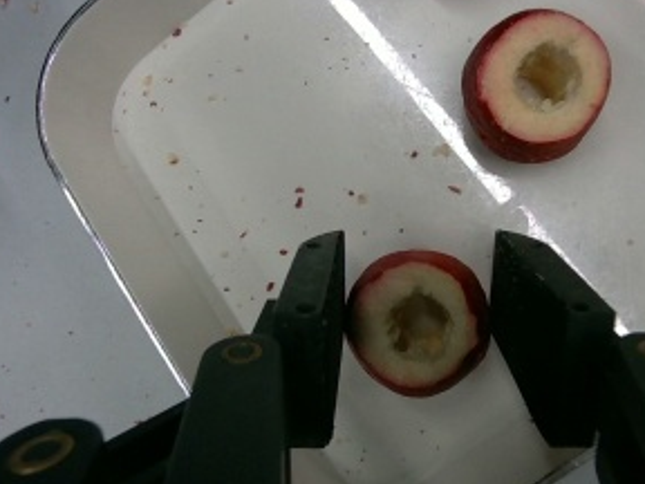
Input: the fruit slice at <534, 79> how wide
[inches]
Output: About 1.1 in across.
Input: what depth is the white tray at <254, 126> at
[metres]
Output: Roughly 0.127 m from the viewpoint.
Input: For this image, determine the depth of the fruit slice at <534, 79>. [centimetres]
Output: About 10.0 cm.
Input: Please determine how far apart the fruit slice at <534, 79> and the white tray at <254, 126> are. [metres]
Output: It comes to 0.070 m.
